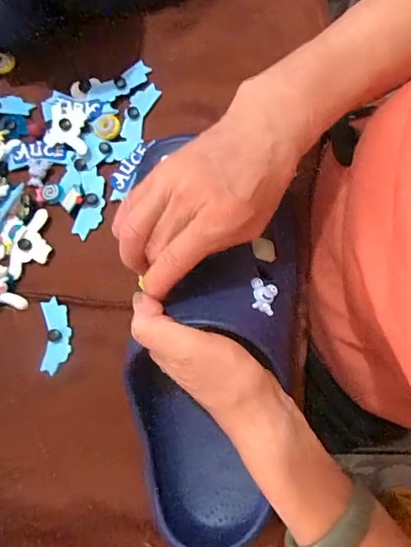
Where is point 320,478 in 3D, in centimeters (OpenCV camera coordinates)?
(7.3, 12.7, 25.7)

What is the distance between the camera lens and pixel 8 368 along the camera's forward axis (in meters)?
0.412

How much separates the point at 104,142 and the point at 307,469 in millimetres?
332

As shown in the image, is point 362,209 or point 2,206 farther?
point 2,206

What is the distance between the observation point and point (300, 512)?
0.813 feet

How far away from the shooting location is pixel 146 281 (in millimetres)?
272

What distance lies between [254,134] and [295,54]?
78 mm

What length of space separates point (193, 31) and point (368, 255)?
31.1 centimetres

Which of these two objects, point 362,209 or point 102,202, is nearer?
point 362,209

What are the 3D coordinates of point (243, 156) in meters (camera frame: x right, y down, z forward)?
(0.025, -0.067, 0.249)

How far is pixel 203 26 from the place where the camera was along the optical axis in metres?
0.443

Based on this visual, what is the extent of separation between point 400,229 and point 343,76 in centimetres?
11.8

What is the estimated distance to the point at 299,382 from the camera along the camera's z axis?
1.164 ft

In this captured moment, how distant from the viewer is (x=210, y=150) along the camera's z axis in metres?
0.255

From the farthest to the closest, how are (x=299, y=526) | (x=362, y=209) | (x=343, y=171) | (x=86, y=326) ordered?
(x=86, y=326)
(x=343, y=171)
(x=362, y=209)
(x=299, y=526)

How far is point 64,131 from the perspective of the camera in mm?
432

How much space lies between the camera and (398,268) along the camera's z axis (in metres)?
0.229

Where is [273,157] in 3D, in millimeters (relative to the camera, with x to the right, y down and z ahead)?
(43, -68, 254)

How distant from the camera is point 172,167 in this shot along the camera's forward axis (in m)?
0.256

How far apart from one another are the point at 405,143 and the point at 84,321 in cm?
29.8

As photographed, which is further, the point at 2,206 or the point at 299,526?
the point at 2,206

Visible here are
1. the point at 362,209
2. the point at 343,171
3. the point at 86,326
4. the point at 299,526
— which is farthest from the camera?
the point at 86,326

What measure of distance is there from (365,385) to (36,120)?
1.280 feet
